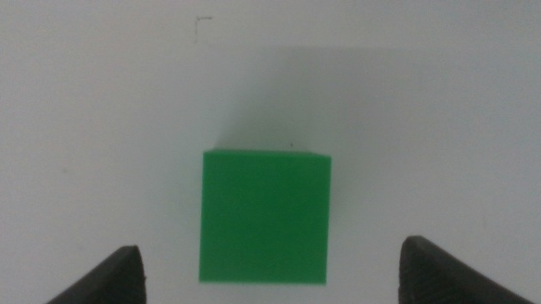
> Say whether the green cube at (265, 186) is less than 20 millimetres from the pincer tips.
no
